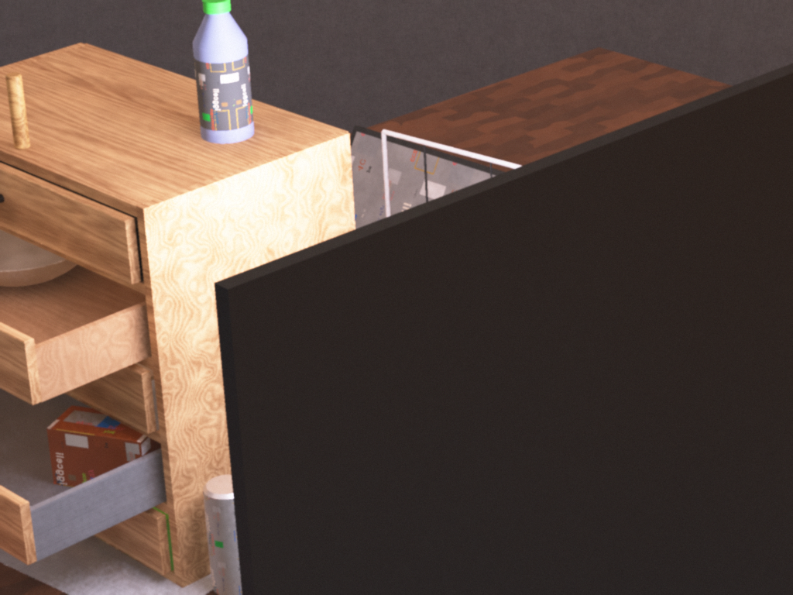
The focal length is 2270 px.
What is the depth value of the bottle at <222, 77> (feet)? Answer in JSON.
Answer:
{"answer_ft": 8.2}
When you look at this photo, can you tell me which of the two, the spot at pixel <385, 380> or the spot at pixel <24, 560>, is positioned farther away from the camera that took it? Answer in JSON.
Answer:
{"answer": "spot at pixel <24, 560>"}
Okay, the cylinder at <18, 111> versus the spot at pixel <481, 313>: which one's closer to the camera? Answer in JSON.
Answer:
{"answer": "spot at pixel <481, 313>"}
In terms of depth, which comes first from the camera: the spot at pixel <454, 183> or the spot at pixel <218, 575>? Answer in JSON.
Answer:
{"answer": "spot at pixel <218, 575>"}
What's the depth of the spot at pixel <427, 128> in this frame (feet)? Answer in JSON.
Answer:
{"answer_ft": 12.8}
Looking at this photo, what's the depth of the spot at pixel <543, 442> (feet)? Answer in JSON.
Answer:
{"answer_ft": 7.5}
How far is it from the cylinder at <18, 111> over to the bottle at <222, 77> (feet)? Answer in JSON.
Answer:
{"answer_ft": 0.8}
